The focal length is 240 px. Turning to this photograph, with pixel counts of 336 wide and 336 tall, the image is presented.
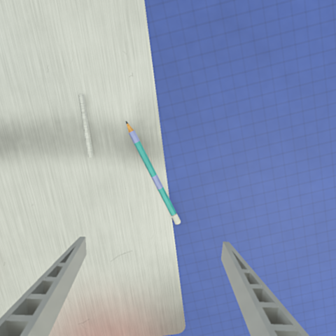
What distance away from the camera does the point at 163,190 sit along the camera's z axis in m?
0.28

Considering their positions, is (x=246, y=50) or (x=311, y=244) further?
(x=311, y=244)

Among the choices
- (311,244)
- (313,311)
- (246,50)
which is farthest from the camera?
(313,311)

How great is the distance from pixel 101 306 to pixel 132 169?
193 millimetres

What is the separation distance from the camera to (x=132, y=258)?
297mm

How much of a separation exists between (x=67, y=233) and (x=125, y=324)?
151mm

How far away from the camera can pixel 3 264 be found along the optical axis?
0.29 meters

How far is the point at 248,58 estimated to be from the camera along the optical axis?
0.26 m

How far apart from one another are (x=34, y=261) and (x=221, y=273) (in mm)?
239

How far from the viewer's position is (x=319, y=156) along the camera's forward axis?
28.7cm

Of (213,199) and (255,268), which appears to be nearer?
(213,199)

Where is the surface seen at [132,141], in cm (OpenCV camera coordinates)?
(-4.0, -3.0, 26.2)

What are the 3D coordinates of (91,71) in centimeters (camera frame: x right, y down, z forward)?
(-8.1, -10.2, 24.7)

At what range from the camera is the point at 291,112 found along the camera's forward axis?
27.4cm

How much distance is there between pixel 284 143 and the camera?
281 millimetres

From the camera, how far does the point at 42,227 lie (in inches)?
11.00

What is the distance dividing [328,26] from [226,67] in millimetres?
113
